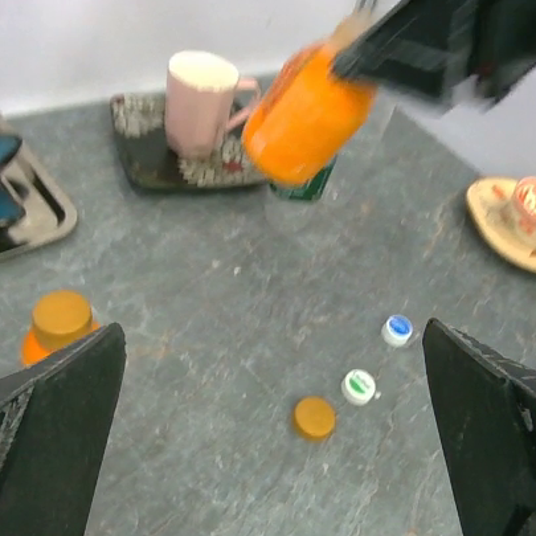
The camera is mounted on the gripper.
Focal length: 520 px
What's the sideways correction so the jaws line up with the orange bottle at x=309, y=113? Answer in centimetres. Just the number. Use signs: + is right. 2.0
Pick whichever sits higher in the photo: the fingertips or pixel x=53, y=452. the fingertips
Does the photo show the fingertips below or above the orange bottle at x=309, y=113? below
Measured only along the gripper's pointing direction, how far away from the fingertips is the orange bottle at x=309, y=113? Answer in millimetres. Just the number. 204
